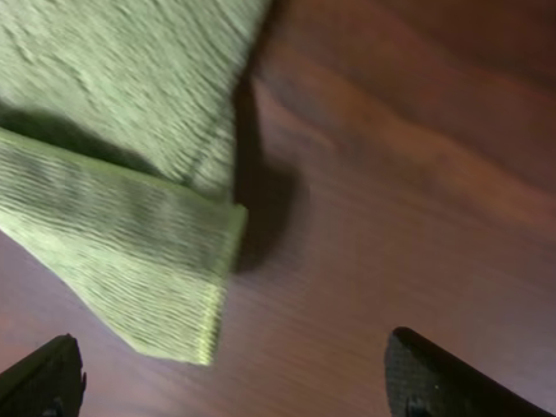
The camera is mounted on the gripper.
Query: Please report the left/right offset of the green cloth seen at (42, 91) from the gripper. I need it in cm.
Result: 7.6 cm to the left
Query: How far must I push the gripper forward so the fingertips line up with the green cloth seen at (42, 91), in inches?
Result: About 4.1 in
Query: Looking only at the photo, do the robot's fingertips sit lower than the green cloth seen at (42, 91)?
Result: Yes
